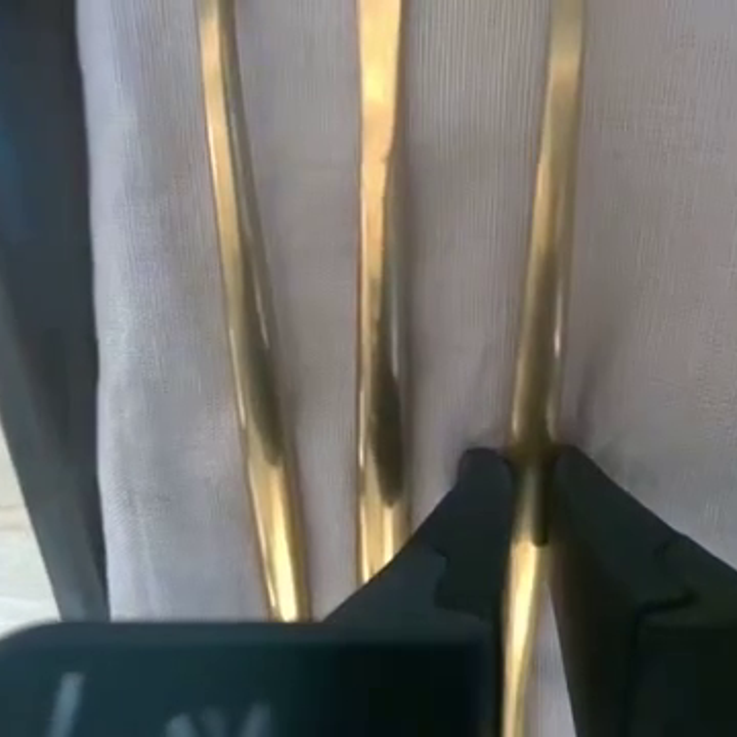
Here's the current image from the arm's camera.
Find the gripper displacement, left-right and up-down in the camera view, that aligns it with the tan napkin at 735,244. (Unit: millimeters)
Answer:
I'd say 28 mm to the right and 39 mm up.
